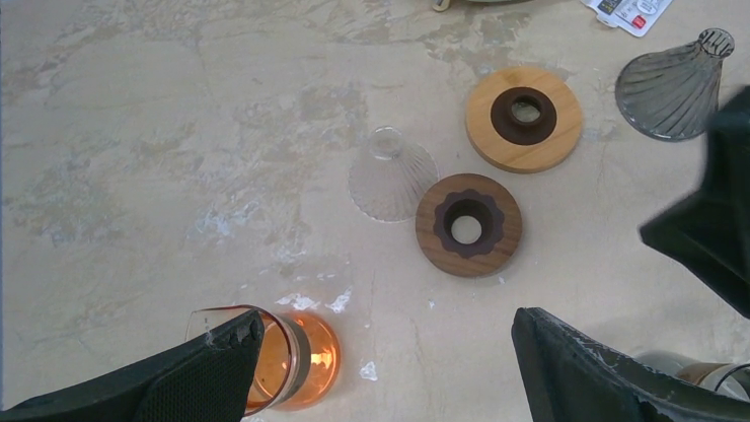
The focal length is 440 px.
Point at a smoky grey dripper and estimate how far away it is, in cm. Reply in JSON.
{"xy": [676, 86], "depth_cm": 44.2}
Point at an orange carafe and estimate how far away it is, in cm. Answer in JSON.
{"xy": [287, 358], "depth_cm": 29.1}
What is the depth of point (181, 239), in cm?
43.7
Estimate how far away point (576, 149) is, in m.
0.455
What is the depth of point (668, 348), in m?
0.403
